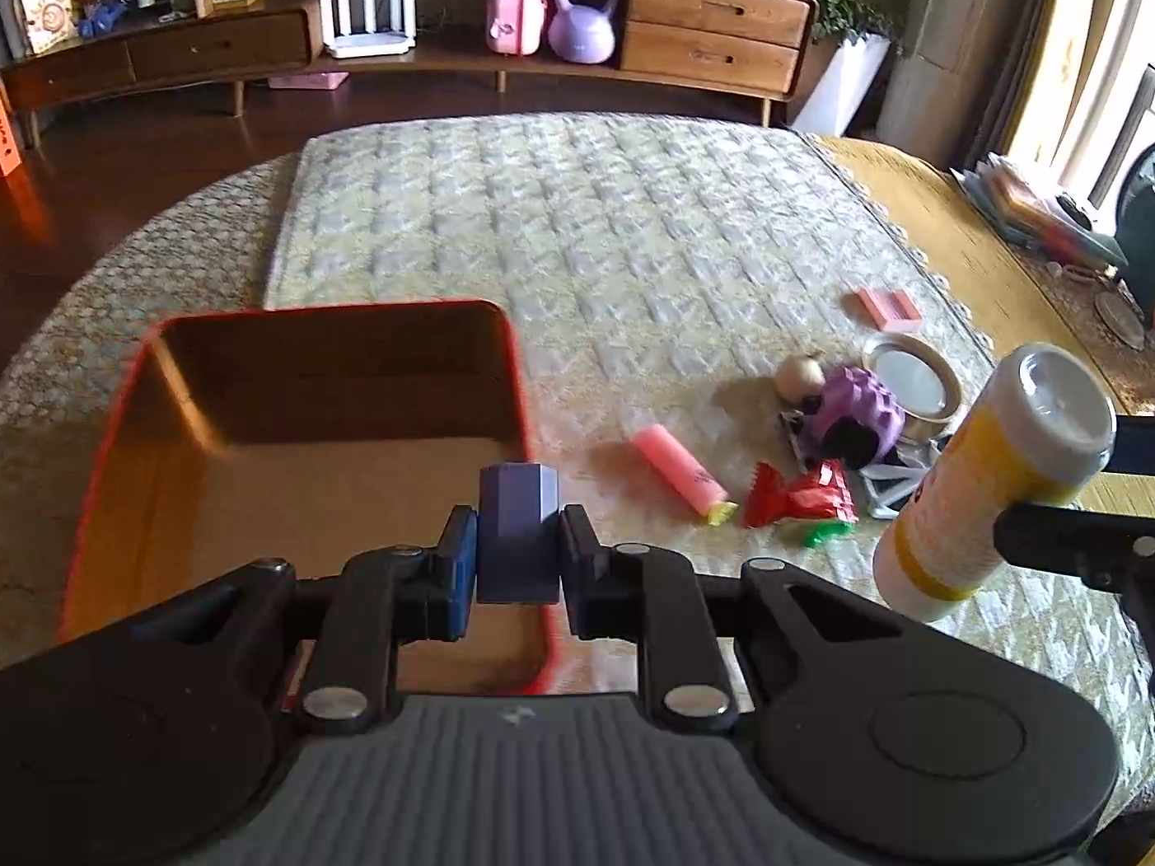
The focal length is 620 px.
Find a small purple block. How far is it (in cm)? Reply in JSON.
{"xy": [517, 534], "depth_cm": 14.5}
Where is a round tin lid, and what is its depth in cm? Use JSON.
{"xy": [913, 381], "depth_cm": 32.8}
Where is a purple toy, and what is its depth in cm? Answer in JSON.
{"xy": [853, 412], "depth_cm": 28.3}
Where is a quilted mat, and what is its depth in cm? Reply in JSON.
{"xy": [565, 237], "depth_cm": 43.1}
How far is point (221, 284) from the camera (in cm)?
39.1
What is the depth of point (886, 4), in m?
1.38
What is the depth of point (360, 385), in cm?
31.6
